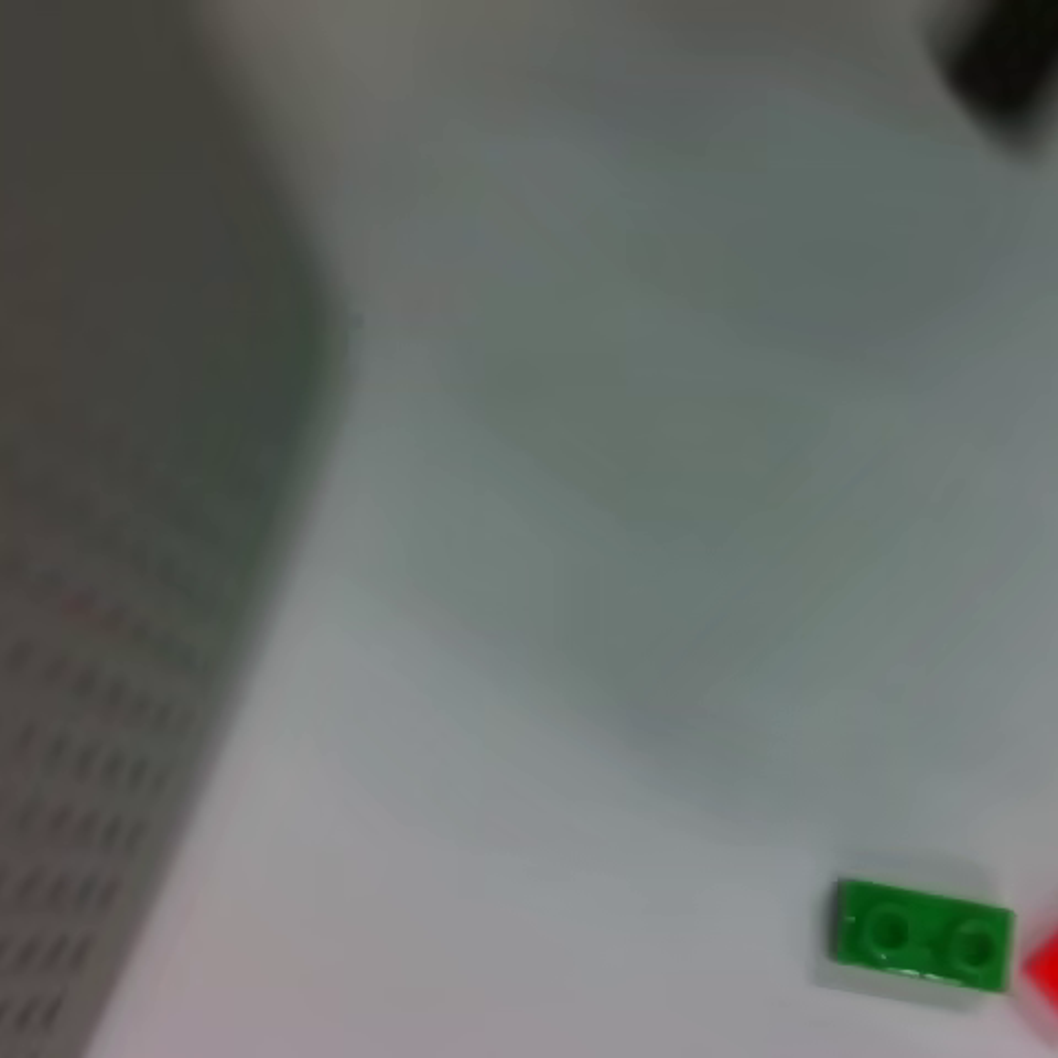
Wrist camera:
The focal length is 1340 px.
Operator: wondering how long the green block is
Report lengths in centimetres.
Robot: 3.1 centimetres
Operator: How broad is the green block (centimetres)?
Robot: 1.4 centimetres
